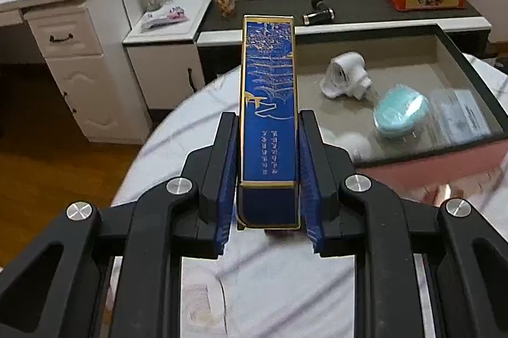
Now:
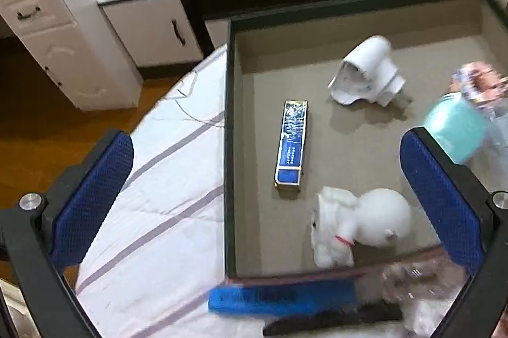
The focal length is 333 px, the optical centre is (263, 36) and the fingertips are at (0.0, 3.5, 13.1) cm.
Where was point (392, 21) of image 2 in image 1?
[368, 49]
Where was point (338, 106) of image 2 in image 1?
[326, 99]
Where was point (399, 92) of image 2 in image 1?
[368, 88]
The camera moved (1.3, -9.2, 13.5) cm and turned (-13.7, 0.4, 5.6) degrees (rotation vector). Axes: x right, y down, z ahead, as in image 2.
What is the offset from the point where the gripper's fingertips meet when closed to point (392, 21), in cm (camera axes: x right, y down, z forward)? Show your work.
In image 1: (368, 49)
Lens distortion: small
Without the rotation = (368, 49) rotated by (13.7, -0.4, -5.6) degrees = (365, -42)
Shift in y = -42 - 21 = -63 px
Pixels from centre = -42 - 36 = -78 px
Depth = (focal length × move down - pixels from centre × move ahead) / shift = (333 × (-9.2) - (-78) × 13.5) / (-63) = (-3063.6 - (-1053)) / (-63) = -2010.6 / (-63) = 31.9 cm
Right of the camera ≈ 13.1 cm
Down from the camera ≈ -1.5 cm
Offset = (right, down, depth) - fingertips = (13.1, -1.5, 31.9) - (0.0, 3.5, 13.1) = (13.1, -5.0, 18.8) cm
Between the fingers? no
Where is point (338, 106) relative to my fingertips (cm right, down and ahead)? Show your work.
In image 1: (326, 99)
Lens distortion: small
Without the rotation = (326, 99) rotated by (13.7, -0.4, -5.6) degrees = (325, 13)
Shift in y = 13 - 106 = -93 px
Pixels from centre = 13 - 36 = -23 px
Depth = (focal length × move down - pixels from centre × move ahead) / shift = (333 × (-9.2) - (-23) × 13.5) / (-93) = (-3063.6 - (-310.5)) / (-93) = -2753.1 / (-93) = 29.6 cm
Right of the camera ≈ 6.9 cm
Down from the camera ≈ 6.5 cm
Offset = (right, down, depth) - fingertips = (6.9, 6.5, 29.6) - (0.0, 3.5, 13.1) = (6.9, 3.0, 16.5) cm
Between the fingers? no
